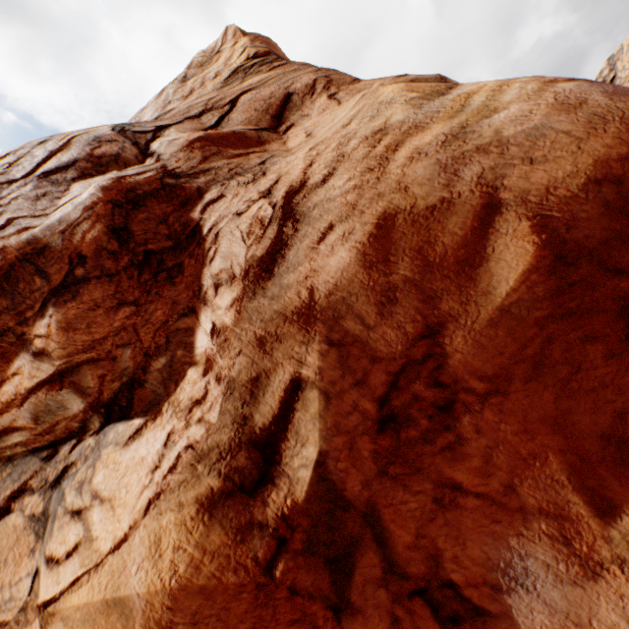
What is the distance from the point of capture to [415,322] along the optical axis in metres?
4.18

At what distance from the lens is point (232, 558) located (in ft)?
12.5

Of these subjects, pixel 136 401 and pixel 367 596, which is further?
pixel 136 401

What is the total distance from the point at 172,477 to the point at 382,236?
4.54 meters

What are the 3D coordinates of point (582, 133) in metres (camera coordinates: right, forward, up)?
(3.28, 3.85, 2.22)

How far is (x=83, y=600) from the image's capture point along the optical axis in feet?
12.6

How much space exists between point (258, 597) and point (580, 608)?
3.49m

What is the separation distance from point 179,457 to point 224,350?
1725 millimetres

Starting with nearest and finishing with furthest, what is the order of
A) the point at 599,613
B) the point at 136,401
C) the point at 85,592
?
the point at 599,613, the point at 85,592, the point at 136,401

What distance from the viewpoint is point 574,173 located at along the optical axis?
3.74 meters

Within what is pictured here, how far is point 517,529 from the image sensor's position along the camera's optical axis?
12.0 ft

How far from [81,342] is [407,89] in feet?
27.1

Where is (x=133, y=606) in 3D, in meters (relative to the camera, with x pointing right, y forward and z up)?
(-2.10, 3.64, -3.38)

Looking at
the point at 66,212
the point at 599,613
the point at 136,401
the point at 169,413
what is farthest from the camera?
the point at 66,212

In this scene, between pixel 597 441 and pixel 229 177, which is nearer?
pixel 597 441

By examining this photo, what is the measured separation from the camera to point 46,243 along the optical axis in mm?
6941

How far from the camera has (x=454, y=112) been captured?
503 centimetres

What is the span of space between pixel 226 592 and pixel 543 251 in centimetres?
544

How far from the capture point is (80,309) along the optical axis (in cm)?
663

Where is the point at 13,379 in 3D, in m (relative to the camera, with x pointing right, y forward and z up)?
(-6.66, 6.95, -1.44)

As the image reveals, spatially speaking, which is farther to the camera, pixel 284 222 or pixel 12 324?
pixel 12 324

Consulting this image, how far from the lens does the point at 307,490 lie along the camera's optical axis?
4.06 metres

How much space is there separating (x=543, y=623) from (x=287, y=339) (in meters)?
4.36
